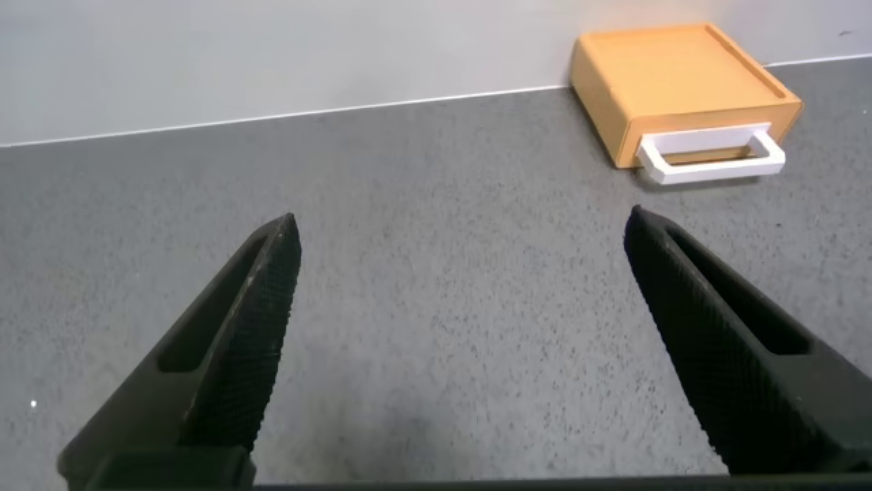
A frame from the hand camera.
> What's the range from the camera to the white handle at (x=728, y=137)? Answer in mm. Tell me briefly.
From the lens, the white handle at (x=728, y=137) is about 507 mm away.
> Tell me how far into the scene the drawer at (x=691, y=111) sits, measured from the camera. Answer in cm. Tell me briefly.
The estimated depth of the drawer at (x=691, y=111) from the camera is 48.7 cm.
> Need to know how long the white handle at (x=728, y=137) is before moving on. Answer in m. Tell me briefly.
Measured along its longest side, the white handle at (x=728, y=137) is about 0.154 m.
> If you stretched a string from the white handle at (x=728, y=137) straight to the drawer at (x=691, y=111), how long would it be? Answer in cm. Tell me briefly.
As the crow flies, the white handle at (x=728, y=137) to the drawer at (x=691, y=111) is 6.4 cm.
